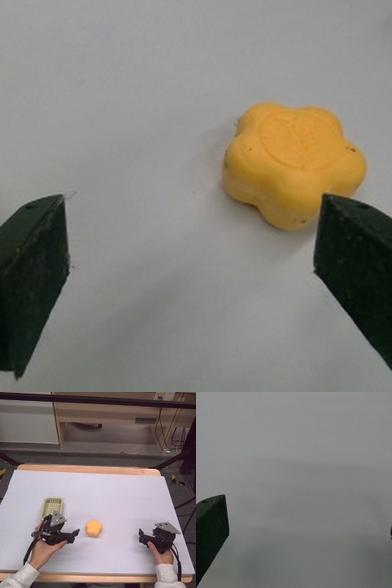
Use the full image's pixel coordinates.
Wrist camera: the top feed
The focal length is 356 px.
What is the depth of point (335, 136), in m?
0.166
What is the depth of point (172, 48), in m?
0.260
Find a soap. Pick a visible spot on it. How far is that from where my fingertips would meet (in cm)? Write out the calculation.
Where the fingertips would meet: at (185, 220), depth ≈ 11.4 cm
Soap: at (294, 164), depth ≈ 15.5 cm
Ahead = object depth − fingertip depth = 15.5 − 11.4 = 4.1 cm
Right of the fingertips ≈ 5.2 cm
Down from the fingertips ≈ -2.2 cm
Straight-line distance = √(ahead² + right² + down²) = √(4.1² + 5.2² + (-2.2)²) = 7.0 cm
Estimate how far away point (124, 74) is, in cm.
24.2
